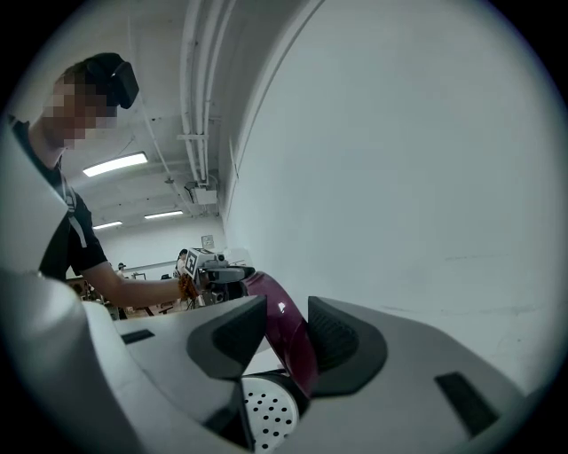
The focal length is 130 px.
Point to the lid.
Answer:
(273, 306)

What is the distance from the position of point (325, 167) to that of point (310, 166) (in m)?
0.075

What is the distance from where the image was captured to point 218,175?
3.131 m

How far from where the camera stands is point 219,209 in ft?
15.629

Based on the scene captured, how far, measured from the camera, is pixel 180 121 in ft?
5.257

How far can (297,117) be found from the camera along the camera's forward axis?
44.1 centimetres

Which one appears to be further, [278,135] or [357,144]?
[278,135]

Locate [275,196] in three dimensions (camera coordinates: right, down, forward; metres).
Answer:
(-0.056, -0.172, 0.701)

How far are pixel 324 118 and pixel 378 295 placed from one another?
1.725 feet

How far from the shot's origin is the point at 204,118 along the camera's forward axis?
112.3 centimetres

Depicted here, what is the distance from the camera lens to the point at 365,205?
0.954 ft

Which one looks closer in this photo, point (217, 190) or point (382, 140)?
point (382, 140)

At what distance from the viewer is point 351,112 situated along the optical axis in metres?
0.260

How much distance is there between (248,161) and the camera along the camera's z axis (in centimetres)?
107.0

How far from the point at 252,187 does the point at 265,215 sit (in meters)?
0.335

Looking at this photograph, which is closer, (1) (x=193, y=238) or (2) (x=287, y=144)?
(2) (x=287, y=144)

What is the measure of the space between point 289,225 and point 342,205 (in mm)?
302

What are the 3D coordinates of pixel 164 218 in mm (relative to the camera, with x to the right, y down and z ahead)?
(-5072, -418, 4444)
